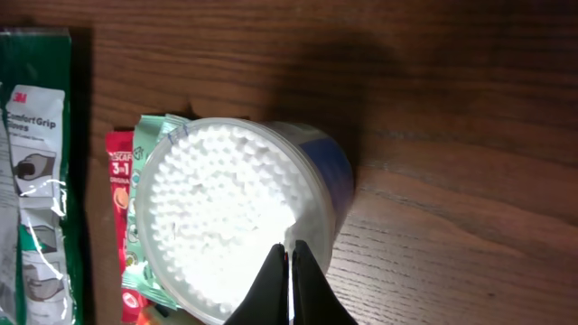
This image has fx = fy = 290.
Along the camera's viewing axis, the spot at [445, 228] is 6.1 inches out.
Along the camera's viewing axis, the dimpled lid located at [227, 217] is 4.4 inches out.
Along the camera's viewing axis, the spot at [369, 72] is 6.2 inches out.
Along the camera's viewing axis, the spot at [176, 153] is 4.6 inches out.
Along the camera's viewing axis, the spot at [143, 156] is 7.7 inches out.
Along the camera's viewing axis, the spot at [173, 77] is 8.0 inches out.
